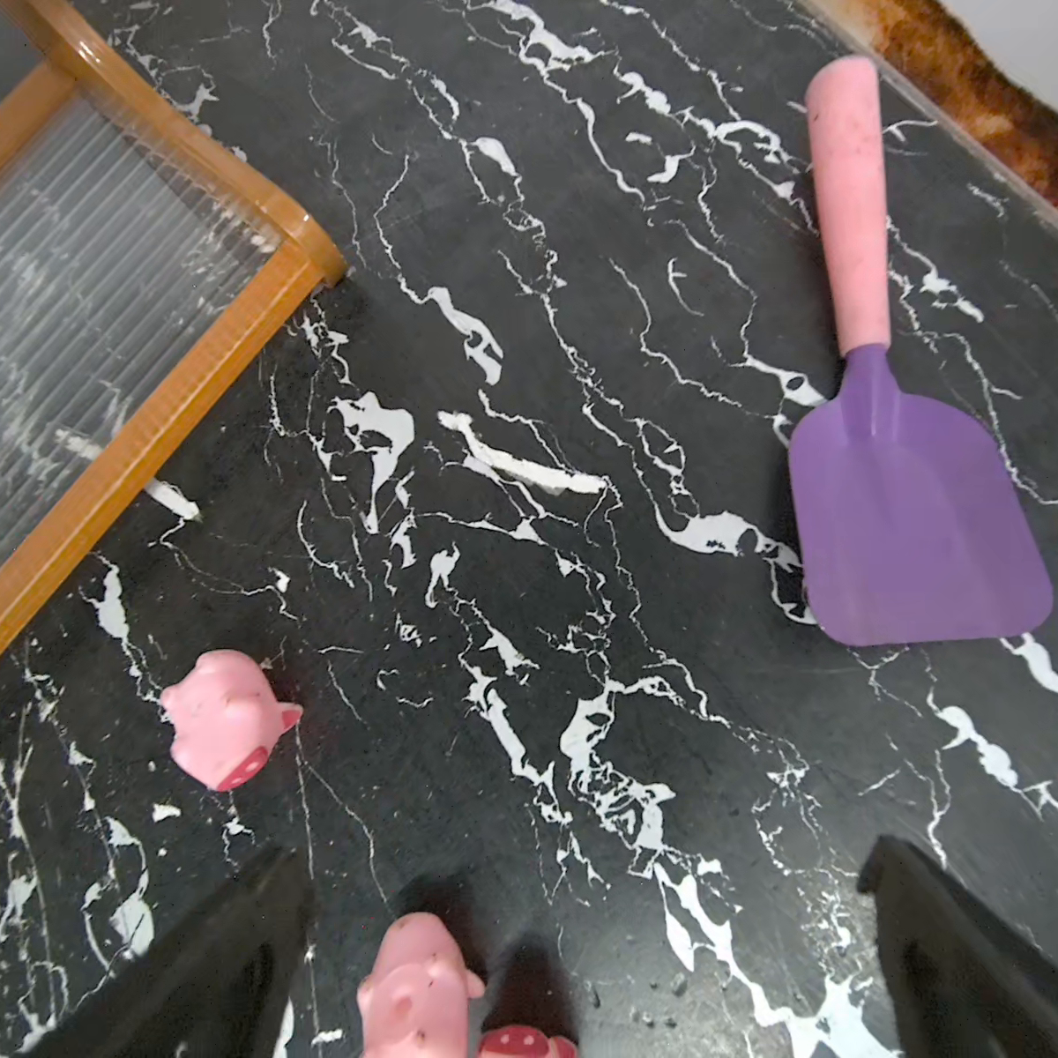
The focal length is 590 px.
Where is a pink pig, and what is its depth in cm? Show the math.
Position in the image: (229, 718)
Edge pixels: (183, 680), (264, 761)
Apparent size = √((264 − 183)² + (761 − 680)²) = 115 px
Actual size ≈ 3.9 cm
Distance = focal length × actual size / apparent size = 590 × 3.9 / 115 = 20.0 cm
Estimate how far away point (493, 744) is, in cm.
21.3
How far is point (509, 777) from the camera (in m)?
0.210
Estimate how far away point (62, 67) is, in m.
0.276
